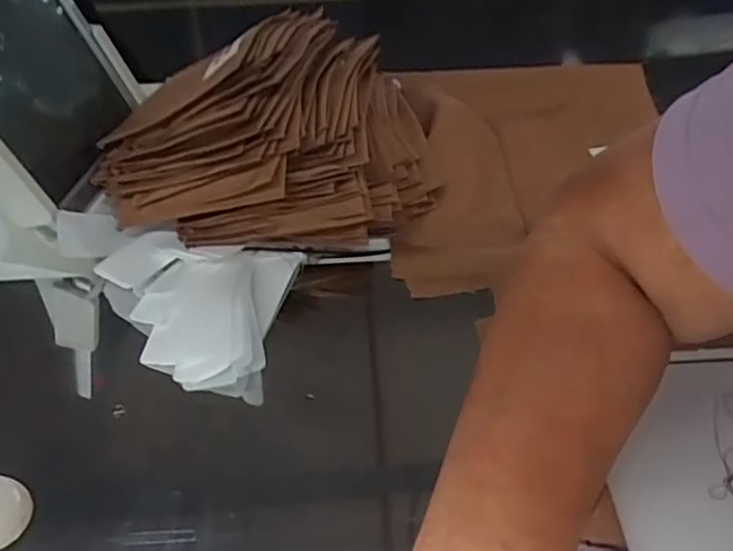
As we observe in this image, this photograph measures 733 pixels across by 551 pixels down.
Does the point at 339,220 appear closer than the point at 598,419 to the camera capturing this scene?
No

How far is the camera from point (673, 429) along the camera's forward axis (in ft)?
1.384

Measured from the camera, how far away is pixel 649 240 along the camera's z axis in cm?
31.0

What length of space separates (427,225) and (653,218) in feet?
0.854

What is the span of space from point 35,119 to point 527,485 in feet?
1.419

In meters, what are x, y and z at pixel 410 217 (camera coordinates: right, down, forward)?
(0.036, -0.048, 0.550)

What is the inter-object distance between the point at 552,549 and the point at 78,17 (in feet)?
1.613

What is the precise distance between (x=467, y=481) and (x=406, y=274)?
212mm

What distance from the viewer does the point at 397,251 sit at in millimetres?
532

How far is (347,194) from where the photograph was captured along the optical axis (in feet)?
1.618

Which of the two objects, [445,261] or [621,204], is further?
[445,261]

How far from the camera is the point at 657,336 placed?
32.1 cm

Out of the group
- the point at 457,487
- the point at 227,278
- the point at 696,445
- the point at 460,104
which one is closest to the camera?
the point at 457,487

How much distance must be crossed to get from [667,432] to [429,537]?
0.655ft

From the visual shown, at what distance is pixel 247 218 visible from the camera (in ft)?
1.586

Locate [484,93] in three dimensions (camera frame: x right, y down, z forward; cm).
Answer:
(12.1, -18.6, 67.5)

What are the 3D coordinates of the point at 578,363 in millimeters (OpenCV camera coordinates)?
(99, 41, 308)

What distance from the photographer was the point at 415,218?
55.3cm

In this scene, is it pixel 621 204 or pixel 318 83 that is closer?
pixel 621 204

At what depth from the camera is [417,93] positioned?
652 millimetres

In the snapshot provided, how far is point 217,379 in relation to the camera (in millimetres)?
426

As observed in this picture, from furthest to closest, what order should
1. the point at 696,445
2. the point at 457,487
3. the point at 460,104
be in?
the point at 460,104, the point at 696,445, the point at 457,487

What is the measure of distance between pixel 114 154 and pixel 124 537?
11.42 inches
